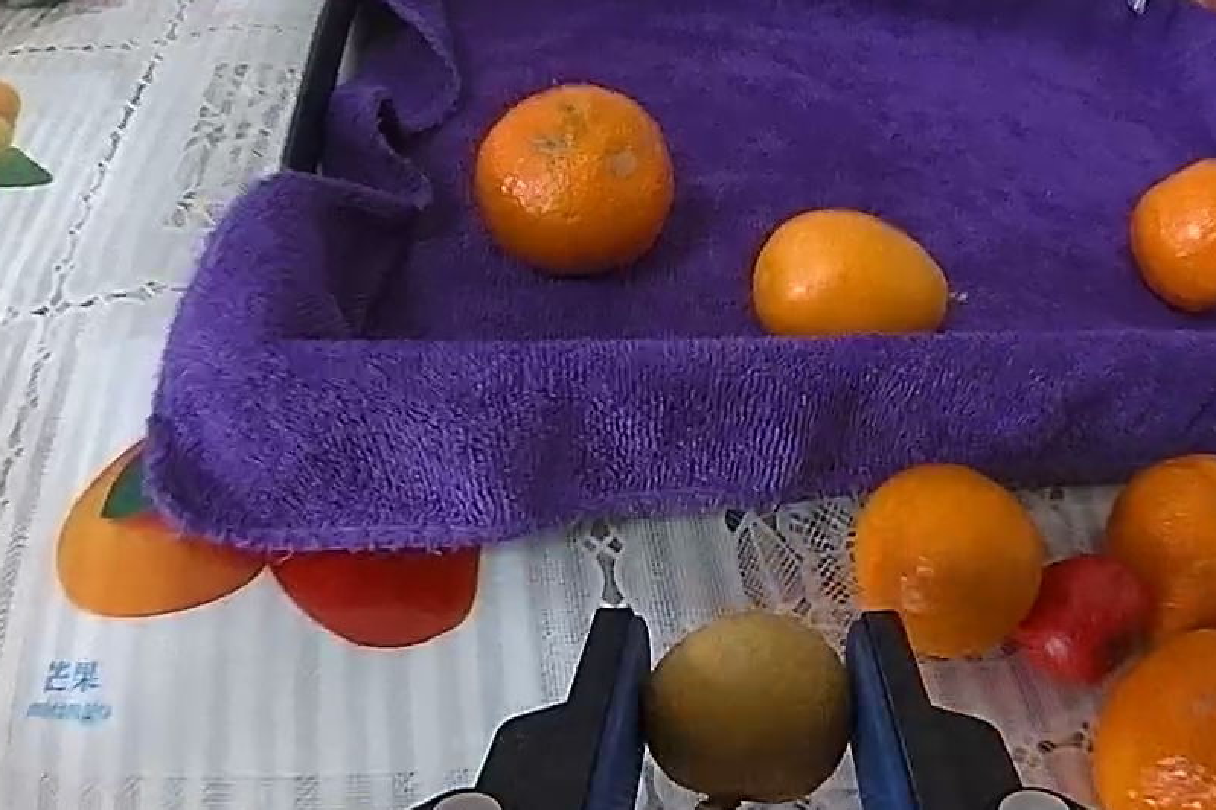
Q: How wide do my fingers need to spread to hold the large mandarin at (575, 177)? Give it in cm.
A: 4.2 cm
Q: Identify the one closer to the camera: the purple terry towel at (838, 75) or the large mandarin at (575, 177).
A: the large mandarin
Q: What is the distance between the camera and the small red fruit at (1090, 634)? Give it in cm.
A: 15.3 cm
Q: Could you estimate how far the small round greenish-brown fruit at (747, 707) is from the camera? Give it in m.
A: 0.105 m
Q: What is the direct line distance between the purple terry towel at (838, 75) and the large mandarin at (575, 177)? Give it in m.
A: 0.137 m
